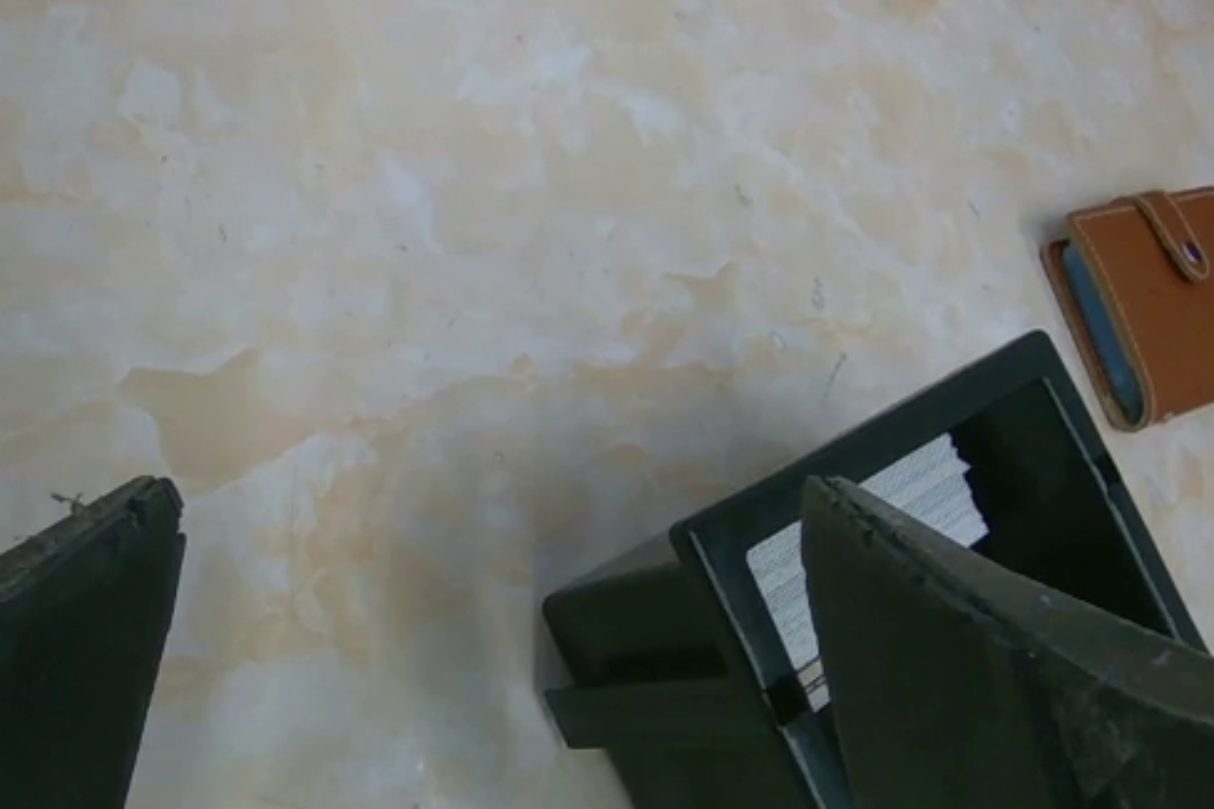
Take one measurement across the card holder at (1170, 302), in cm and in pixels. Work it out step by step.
True size ~ 7.8 cm
Edges: (1127, 198), (1210, 401)
Size in the image = sqrt((1210 - 1127)**2 + (401 - 198)**2) = 219 px
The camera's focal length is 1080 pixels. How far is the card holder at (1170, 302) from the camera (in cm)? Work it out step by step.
Depth = focal length * true size / size in the image = 1080 * 7.8 / 219 = 38.5 cm
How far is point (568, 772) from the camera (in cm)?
24.7
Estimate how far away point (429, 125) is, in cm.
28.5
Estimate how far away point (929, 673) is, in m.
0.105
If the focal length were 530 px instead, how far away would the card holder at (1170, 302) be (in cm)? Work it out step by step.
Depth = focal length * true size / size in the image = 530 * 7.8 / 219 = 18.9 cm
